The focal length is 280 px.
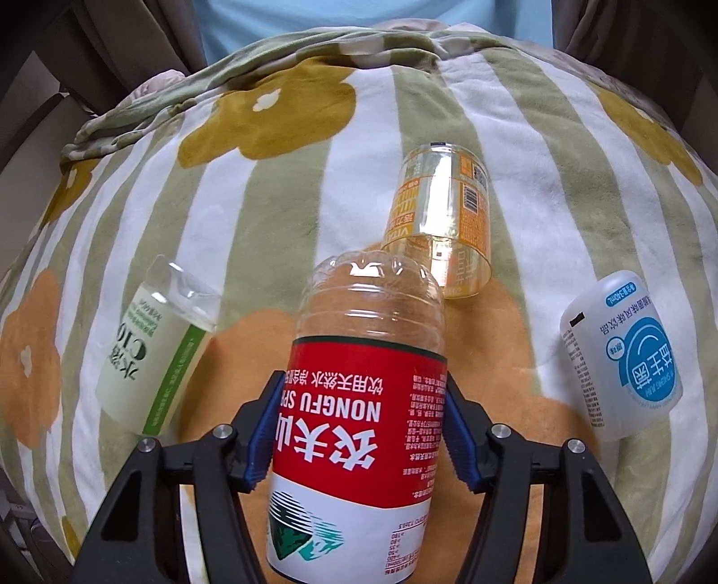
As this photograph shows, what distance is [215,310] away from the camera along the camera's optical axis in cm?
16.9

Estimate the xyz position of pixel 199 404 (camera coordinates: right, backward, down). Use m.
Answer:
(-0.104, -0.153, 0.065)

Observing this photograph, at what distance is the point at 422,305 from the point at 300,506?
0.265 ft

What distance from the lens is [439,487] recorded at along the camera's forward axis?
11.5 centimetres

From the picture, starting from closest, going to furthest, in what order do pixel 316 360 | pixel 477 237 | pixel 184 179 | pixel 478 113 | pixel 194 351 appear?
1. pixel 316 360
2. pixel 477 237
3. pixel 194 351
4. pixel 478 113
5. pixel 184 179

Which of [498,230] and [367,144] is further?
[367,144]

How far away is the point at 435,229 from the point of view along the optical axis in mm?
114

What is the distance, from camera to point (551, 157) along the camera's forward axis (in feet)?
0.55

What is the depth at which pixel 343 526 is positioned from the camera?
6.5 cm

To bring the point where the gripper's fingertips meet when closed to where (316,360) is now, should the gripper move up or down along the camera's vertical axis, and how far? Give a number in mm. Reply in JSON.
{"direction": "up", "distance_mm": 20}

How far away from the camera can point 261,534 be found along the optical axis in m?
0.12

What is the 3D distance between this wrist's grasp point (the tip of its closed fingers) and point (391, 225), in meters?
0.08

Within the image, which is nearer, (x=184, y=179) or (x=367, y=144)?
(x=367, y=144)

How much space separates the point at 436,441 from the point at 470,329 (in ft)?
0.25

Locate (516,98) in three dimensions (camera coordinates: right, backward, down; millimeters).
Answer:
(170, -193, -223)

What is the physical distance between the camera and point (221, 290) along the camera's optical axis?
0.18 m

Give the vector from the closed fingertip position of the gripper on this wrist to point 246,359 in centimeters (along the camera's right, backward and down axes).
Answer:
(-7.1, -3.1, -0.4)

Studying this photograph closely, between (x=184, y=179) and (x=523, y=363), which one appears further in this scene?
(x=184, y=179)

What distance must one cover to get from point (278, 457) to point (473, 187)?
0.15 m

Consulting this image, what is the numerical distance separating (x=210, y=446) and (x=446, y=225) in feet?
0.41

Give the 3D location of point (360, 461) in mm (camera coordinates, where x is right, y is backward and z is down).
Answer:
(1, -72, 45)

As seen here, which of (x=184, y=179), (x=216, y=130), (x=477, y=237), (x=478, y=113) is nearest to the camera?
(x=477, y=237)

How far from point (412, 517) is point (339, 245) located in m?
0.16

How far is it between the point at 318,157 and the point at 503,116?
7.33 inches

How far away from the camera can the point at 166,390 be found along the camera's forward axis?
128mm

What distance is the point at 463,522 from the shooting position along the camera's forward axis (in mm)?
103

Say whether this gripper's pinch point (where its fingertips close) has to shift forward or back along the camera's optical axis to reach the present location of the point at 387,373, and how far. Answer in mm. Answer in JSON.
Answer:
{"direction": "back", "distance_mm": 48}
